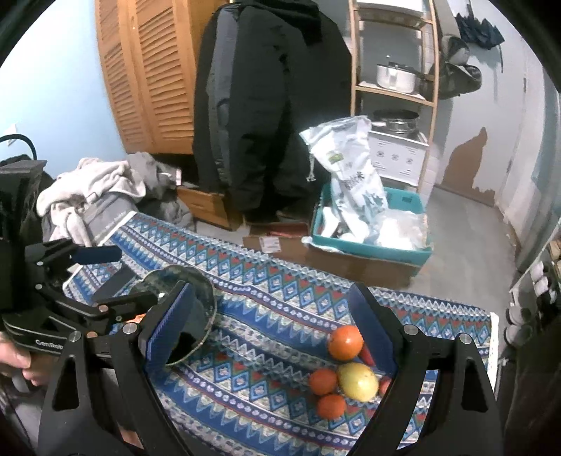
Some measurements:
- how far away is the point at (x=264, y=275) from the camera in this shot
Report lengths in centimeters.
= 43.4
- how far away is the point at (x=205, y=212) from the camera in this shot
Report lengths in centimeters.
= 107.1
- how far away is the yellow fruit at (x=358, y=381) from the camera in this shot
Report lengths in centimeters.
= 24.3
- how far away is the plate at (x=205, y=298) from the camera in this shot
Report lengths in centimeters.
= 40.0
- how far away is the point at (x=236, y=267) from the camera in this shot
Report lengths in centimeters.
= 48.6
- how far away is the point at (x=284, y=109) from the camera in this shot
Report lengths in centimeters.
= 54.2
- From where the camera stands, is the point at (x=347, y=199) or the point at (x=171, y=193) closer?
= point at (x=347, y=199)
